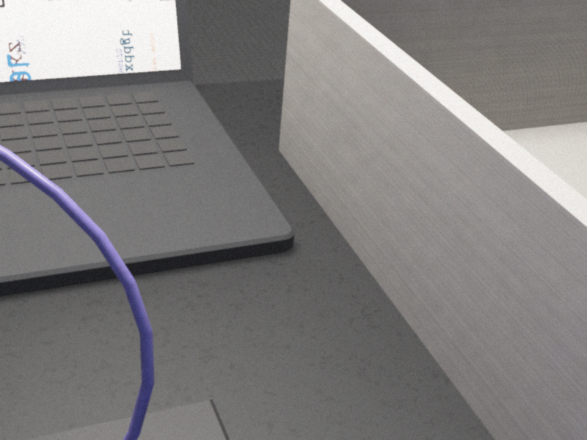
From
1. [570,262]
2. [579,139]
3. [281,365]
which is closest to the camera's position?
[570,262]

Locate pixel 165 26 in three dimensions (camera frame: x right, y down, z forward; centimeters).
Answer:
(-9.5, -14.4, 63.1)

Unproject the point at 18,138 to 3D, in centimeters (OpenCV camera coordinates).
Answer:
(-17.6, -5.2, 54.5)

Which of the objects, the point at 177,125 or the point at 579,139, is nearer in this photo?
the point at 177,125

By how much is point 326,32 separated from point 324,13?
11 mm

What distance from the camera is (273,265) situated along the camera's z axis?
47.0 centimetres

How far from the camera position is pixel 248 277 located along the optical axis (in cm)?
45.9

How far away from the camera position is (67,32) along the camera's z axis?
0.61m

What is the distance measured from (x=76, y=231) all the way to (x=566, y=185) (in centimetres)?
26.3

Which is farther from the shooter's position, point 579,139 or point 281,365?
point 579,139

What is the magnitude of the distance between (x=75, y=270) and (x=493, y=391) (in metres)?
0.21

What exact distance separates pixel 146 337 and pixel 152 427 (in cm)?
5.9

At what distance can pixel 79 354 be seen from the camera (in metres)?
0.40

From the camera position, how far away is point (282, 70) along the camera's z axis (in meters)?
2.93

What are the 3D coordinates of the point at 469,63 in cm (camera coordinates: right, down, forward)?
(12.3, -10.9, 59.1)

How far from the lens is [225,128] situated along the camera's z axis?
0.61 meters

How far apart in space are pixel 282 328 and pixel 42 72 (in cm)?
29.7

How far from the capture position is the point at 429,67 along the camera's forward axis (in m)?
0.58

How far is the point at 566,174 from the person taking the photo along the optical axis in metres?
0.58

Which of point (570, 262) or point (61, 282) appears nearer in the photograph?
point (570, 262)

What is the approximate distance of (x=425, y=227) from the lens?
1.331 feet

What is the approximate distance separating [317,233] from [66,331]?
16.0 centimetres

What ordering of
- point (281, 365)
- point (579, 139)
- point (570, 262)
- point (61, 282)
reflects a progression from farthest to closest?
1. point (579, 139)
2. point (61, 282)
3. point (281, 365)
4. point (570, 262)
